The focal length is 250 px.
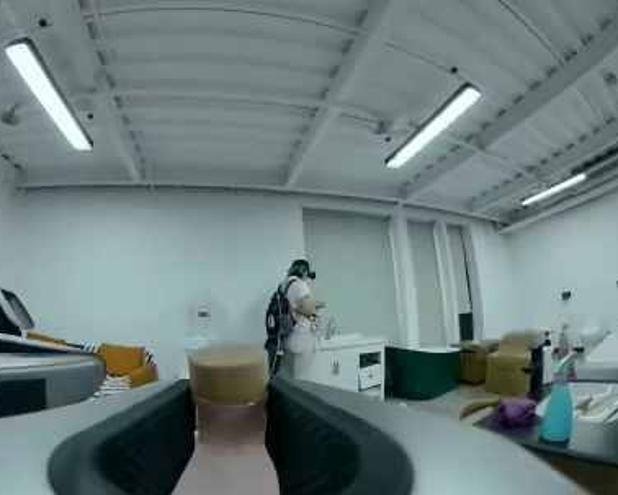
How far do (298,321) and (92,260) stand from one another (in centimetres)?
246.5

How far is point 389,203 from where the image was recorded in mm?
3975

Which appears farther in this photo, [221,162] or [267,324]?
[221,162]

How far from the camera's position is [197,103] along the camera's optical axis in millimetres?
1823

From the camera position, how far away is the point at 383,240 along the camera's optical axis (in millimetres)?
3872

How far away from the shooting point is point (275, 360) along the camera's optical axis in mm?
2108

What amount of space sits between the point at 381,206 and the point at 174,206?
9.935 feet

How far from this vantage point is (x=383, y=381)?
260.8 centimetres

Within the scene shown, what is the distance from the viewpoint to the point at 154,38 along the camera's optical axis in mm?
1152

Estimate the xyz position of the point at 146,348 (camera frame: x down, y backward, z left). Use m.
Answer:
(1.137, -2.156, 1.715)

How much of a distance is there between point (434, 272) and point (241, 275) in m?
3.136

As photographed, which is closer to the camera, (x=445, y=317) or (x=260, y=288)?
(x=260, y=288)

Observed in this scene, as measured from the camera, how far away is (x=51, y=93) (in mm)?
905

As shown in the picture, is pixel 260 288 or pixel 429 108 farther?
pixel 260 288

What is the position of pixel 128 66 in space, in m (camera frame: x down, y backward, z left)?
(-1.414, -1.266, 1.236)

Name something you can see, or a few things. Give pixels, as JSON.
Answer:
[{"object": "tan cap", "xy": [228, 370]}]

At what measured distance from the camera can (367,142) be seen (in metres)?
2.724

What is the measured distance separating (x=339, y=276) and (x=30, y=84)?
371.5 centimetres
